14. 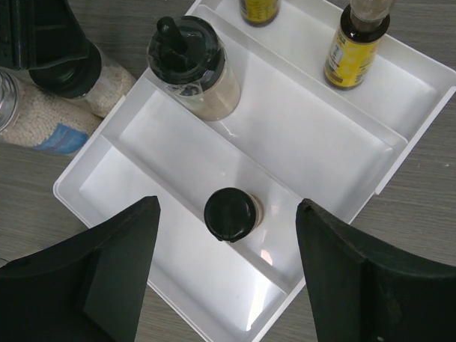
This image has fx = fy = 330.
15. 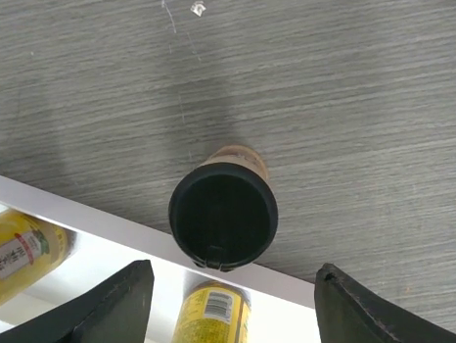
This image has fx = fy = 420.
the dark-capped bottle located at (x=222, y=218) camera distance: 15.7 cm
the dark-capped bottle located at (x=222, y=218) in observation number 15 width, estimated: 4.0 cm
